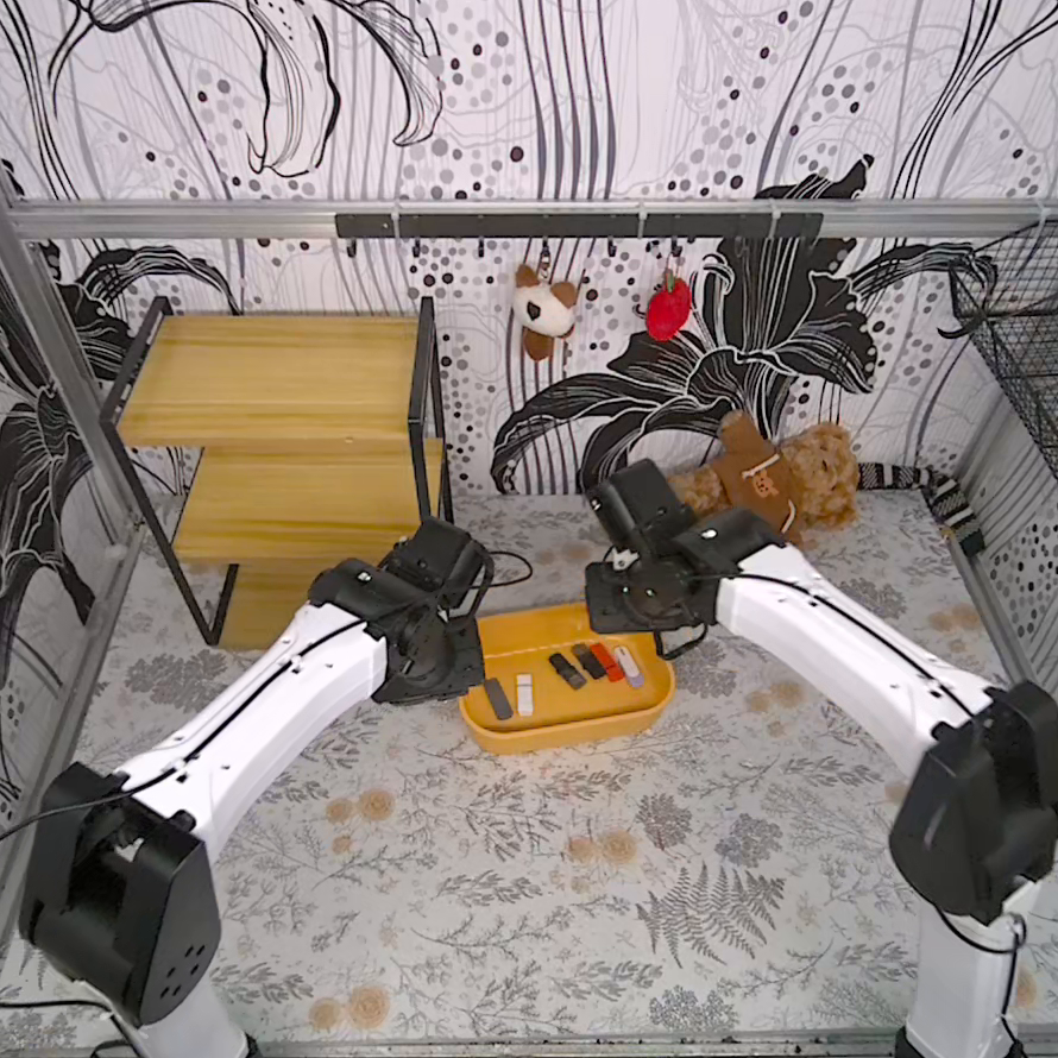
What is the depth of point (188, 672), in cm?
105.9
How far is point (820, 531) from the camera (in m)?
1.178
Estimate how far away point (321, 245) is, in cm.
98.8
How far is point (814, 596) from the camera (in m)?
0.585
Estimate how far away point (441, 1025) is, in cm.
80.6
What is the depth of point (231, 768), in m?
0.487
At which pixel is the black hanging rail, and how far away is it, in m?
(696, 226), 0.934 m
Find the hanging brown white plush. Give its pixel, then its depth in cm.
(547, 310), 96.1 cm
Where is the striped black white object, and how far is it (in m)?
(871, 476), 1.223 m
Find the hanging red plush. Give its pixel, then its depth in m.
(666, 308), 0.961 m
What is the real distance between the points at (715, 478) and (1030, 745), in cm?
65.5
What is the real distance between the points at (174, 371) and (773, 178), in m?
0.669
